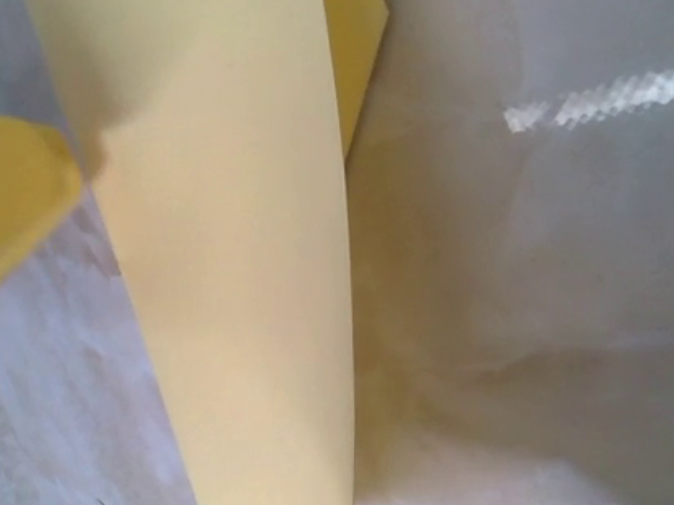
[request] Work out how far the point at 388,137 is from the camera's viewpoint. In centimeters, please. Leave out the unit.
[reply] 9.7
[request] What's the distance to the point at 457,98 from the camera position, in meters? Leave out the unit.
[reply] 0.088
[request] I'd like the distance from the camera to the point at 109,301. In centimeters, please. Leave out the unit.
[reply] 17.5
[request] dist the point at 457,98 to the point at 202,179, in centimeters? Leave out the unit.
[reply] 5.7
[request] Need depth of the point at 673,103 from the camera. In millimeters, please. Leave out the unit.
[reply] 70
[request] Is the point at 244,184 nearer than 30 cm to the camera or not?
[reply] yes
